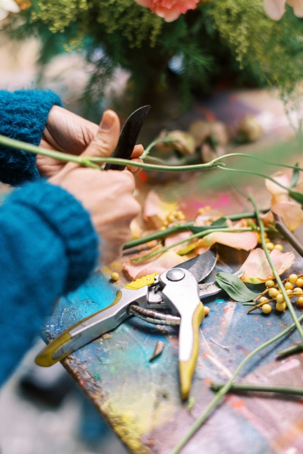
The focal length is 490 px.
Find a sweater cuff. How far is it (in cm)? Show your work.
Position in the image: (63, 227)
Edge pixels: (36, 181), (91, 270)
Size in the image = √((91 - 36)² + (270 - 181)²) = 105 px
Physical size ≈ 7.7 cm
Depth = focal length × physical size / size in the image = 490 × 7.7 / 105 = 35.9 cm
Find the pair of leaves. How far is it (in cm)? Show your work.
Position in the image: (234, 287)
Edge pixels: (216, 274), (252, 299)
Size in the image = √((252 - 216)² + (299 - 274)²) = 44 px
Physical size ≈ 4.1 cm
Depth = focal length × physical size / size in the image = 490 × 4.1 / 44 = 45.7 cm
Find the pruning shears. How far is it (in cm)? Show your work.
Position in the image: (144, 305)
Edge pixels: (35, 359), (241, 272)
Size in the image = √((241 - 35)² + (359 - 272)²) = 224 px
Physical size ≈ 19.5 cm
Depth = focal length × physical size / size in the image = 490 × 19.5 / 224 = 42.7 cm
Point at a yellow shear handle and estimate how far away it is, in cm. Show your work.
Position in the image: (66, 335)
Edge pixels: (36, 362), (157, 273)
Size in the image = √((157 - 36)² + (362 - 273)²) = 150 px
Physical size ≈ 12.6 cm
Depth = focal length × physical size / size in the image = 490 × 12.6 / 150 = 41.2 cm
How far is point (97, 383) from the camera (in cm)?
40.7
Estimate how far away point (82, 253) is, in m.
0.362
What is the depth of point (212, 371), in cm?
40.6
